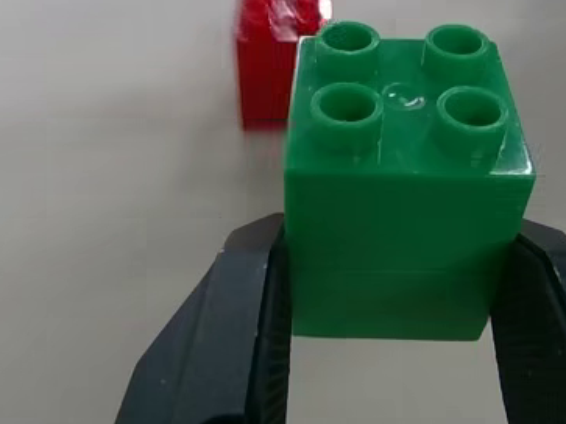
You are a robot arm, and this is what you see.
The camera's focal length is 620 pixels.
(1) Which of these two is further from the camera: point (x=201, y=141), point (x=487, y=304)?
Solution: point (x=201, y=141)
(2) Guess how far point (x=487, y=83) is from the lens.
Solution: approximately 9.0 cm
(3) what is distance of point (x=435, y=304) to the camera
Solution: approximately 9.4 cm
(4) How far off is point (x=431, y=186) from whoever took this picture?
Solution: approximately 8.1 cm
(5) Need depth of point (x=418, y=142) from the camera.
Solution: approximately 8.4 cm
(6) distance camera point (x=360, y=158)
Solution: approximately 8.3 cm
